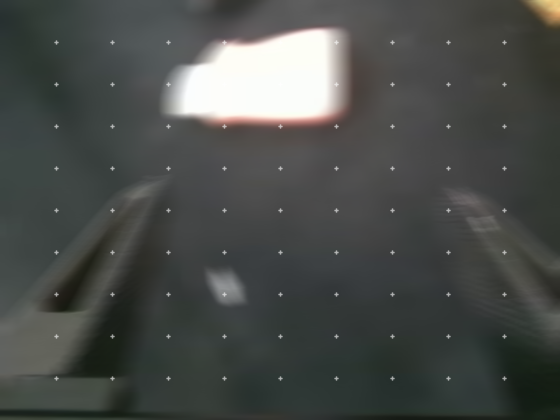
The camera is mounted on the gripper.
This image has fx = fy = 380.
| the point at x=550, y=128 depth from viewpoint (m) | 0.233 |
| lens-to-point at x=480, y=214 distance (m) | 0.114 |
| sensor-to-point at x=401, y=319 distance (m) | 0.250 |
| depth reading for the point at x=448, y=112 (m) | 0.246 |
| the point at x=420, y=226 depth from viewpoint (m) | 0.248 |
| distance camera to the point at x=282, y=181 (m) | 0.270 |
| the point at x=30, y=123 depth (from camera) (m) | 0.317 |
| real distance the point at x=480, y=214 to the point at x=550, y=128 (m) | 0.167 |
